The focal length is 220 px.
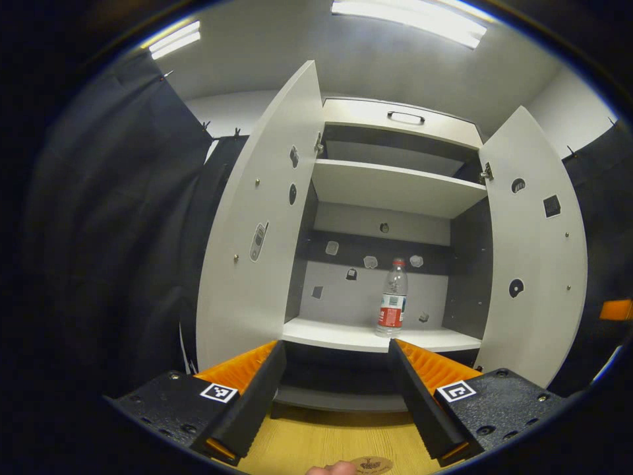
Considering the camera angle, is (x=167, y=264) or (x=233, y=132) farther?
(x=233, y=132)

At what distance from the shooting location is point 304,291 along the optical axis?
0.657m

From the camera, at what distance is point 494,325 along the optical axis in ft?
0.950

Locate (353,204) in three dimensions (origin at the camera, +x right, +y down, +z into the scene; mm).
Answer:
(123, -127, 703)

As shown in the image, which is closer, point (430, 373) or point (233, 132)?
point (430, 373)

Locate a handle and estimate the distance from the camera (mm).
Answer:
[406, 117], 470 mm

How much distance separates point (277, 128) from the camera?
0.812 feet

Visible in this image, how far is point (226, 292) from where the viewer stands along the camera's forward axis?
192 mm

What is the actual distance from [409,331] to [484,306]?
0.244 meters

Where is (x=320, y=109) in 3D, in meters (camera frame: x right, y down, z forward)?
(0.001, -0.360, 0.436)

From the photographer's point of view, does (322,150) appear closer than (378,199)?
Yes

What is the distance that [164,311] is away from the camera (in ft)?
2.068

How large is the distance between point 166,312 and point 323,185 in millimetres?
805

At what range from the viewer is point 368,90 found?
1.816 meters

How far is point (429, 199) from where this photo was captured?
538 mm

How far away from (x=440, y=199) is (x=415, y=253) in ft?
0.717

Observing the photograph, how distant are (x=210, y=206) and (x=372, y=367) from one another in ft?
3.306

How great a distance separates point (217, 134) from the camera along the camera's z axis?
1130 millimetres

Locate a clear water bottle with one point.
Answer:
(392,297)
